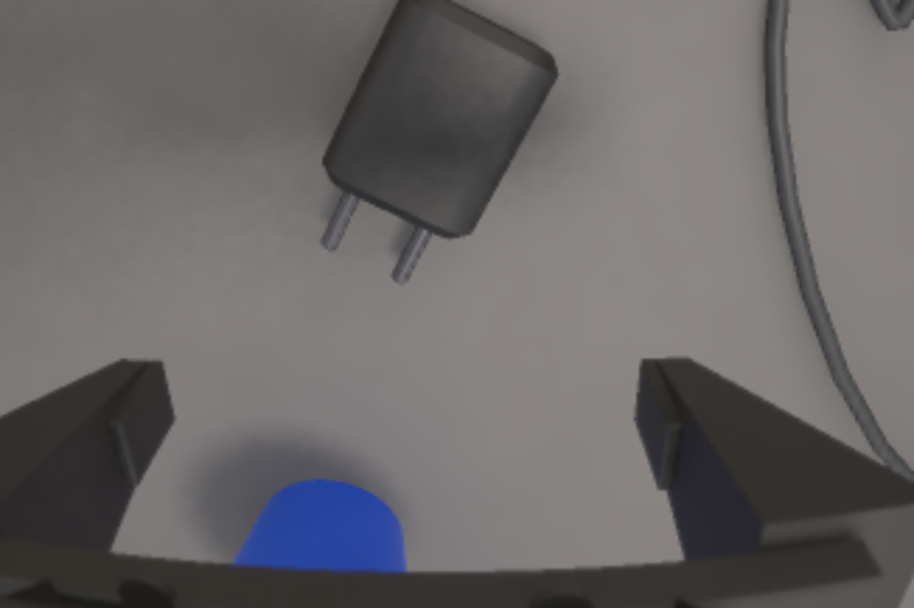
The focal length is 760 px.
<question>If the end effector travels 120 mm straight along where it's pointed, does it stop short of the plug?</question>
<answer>No.</answer>
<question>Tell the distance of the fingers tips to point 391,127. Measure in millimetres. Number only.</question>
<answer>73</answer>
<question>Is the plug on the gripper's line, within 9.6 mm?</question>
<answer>No.</answer>
